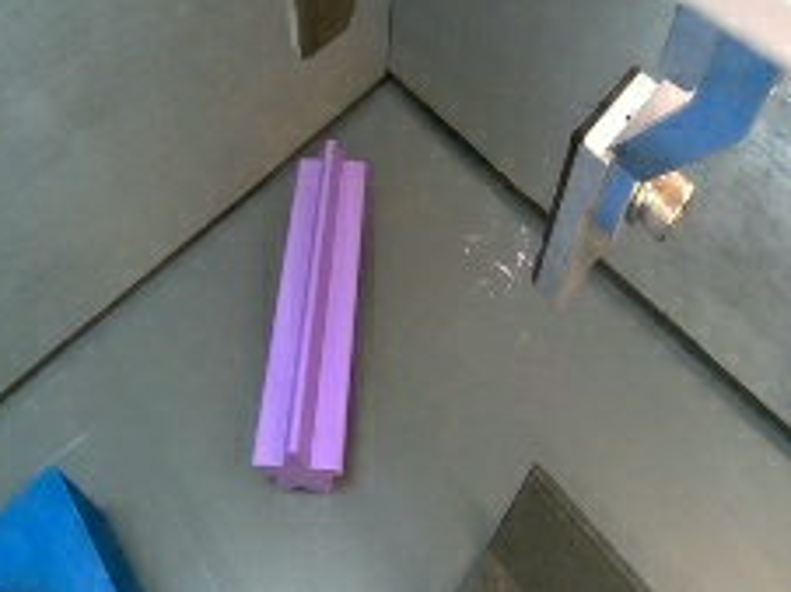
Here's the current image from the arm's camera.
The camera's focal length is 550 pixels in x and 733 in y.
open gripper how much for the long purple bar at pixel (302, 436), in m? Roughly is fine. 0.04 m
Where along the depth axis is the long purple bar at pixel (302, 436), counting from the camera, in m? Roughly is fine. 0.25 m
